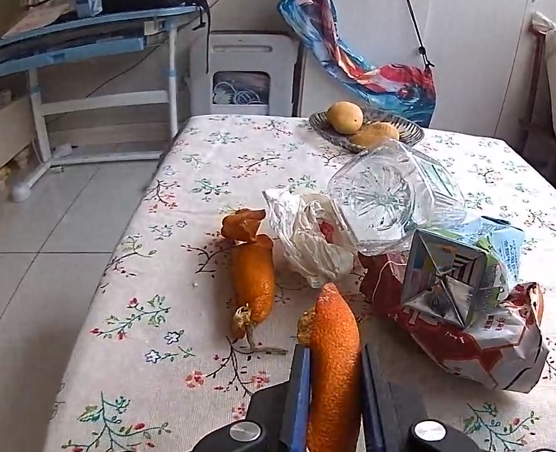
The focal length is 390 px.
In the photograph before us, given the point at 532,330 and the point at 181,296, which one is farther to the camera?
the point at 181,296

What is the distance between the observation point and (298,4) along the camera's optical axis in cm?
107.4

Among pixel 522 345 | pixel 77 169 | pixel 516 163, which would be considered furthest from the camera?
pixel 77 169

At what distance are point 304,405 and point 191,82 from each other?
4.340 feet

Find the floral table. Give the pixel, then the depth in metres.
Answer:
[181, 303], 0.242 metres

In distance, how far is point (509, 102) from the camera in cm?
127.9

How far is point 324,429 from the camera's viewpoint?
0.093 metres

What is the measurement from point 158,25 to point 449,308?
1.103 metres

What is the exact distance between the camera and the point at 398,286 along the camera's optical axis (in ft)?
0.717

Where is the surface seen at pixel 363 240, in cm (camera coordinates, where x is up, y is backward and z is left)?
(-0.8, -22.2, -4.9)

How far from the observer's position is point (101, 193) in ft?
4.068

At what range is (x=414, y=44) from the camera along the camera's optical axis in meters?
1.176

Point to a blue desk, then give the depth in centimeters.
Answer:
(92,38), 94.8 centimeters

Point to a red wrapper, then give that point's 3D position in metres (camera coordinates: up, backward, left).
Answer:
(465, 346), at (-0.062, -0.177, -0.096)

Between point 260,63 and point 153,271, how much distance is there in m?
1.120

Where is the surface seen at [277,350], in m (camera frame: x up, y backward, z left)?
(-0.069, -0.211, 0.001)

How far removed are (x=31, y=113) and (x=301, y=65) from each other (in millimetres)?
1099

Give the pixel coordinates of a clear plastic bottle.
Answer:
[383, 196]

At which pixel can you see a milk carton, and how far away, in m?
(458, 271), 0.179 m

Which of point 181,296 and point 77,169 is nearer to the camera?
point 181,296

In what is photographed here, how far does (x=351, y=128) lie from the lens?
48.7 centimetres

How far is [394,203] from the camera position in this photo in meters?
0.209

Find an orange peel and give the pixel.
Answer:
[333, 372]
